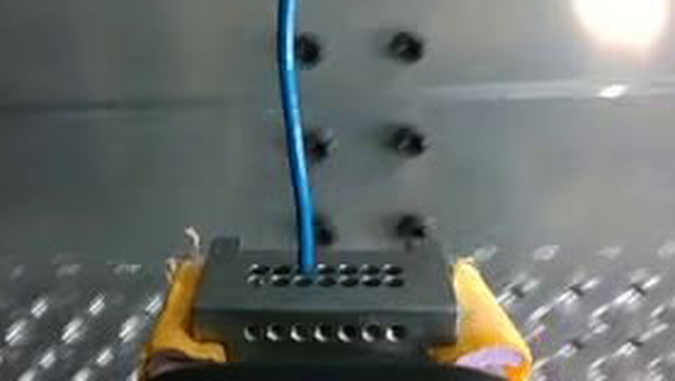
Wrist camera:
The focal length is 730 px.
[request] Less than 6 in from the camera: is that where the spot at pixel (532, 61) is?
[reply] no
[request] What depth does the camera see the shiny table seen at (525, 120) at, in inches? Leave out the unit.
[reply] 9.1
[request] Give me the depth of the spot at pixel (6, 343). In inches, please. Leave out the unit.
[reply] 10.0
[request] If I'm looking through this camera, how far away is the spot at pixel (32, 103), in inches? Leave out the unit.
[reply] 9.0
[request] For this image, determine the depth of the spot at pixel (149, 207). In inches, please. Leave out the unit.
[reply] 9.4
